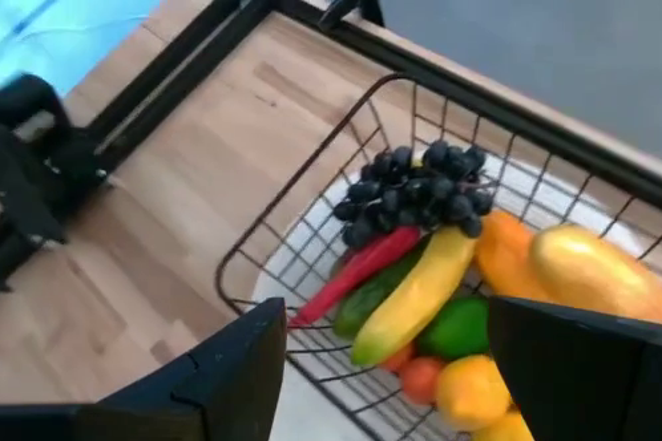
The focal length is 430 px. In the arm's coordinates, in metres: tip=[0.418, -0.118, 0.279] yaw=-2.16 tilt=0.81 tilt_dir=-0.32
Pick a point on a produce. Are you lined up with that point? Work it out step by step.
Produce: pixel (423, 380)
Going straight down, the gripper lands at: (446, 387)
Error right in the image ≈ -0.019 m
Error up in the image ≈ 0.009 m
Image right, in the arm's axes = (cos(yaw), sin(yaw)) = (cos(-2.16), sin(-2.16)) = (-0.556, -0.831)
Image up, in the arm's axes = (-sin(yaw), cos(yaw)) = (0.831, -0.556)
Move = error right × image right + error up × image up = -0.019 × (-0.556, -0.831) + 0.009 × (0.831, -0.556) = (0.018, 0.011) m
Goal = tip + move = (0.418, -0.118) + (0.018, 0.011) = (0.436, -0.107) m
Distance to move = √(0.018² + 0.011²) = 0.021 m
Lined up (within 0.02 m)? 0.021 ≥ 0.02, so no
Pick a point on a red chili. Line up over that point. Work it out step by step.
Red chili: pixel (364, 263)
Going straight down, the gripper lands at: (446, 387)
Error right in the image ≈ -0.059 m
Error up in the image ≈ 0.101 m
Image right, in the arm's axes = (cos(yaw), sin(yaw)) = (cos(-2.16), sin(-2.16)) = (-0.556, -0.831)
Image up, in the arm's axes = (-sin(yaw), cos(yaw)) = (0.831, -0.556)
Move = error right × image right + error up × image up = -0.059 × (-0.556, -0.831) + 0.101 × (0.831, -0.556) = (0.117, -0.007) m
Goal = tip + move = (0.418, -0.118) + (0.117, -0.007) = (0.535, -0.125) m
Distance to move = √(0.117² + (-0.007)²) = 0.117 m
Lined up before the move (within 0.02 m)? 0.117 ≥ 0.02, so no
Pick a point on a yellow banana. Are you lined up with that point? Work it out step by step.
Yellow banana: pixel (418, 288)
Going straight down, the gripper lands at: (446, 387)
Error right in the image ≈ -0.015 m
Error up in the image ≈ 0.072 m
Image right, in the arm's axes = (cos(yaw), sin(yaw)) = (cos(-2.16), sin(-2.16)) = (-0.556, -0.831)
Image up, in the arm's axes = (-sin(yaw), cos(yaw)) = (0.831, -0.556)
Move = error right × image right + error up × image up = -0.015 × (-0.556, -0.831) + 0.072 × (0.831, -0.556) = (0.068, -0.028) m
Goal = tip + move = (0.418, -0.118) + (0.068, -0.028) = (0.486, -0.146) m
Distance to move = √(0.068² + (-0.028)²) = 0.074 m
Lined up (within 0.02 m)? 0.074 ≥ 0.02, so no
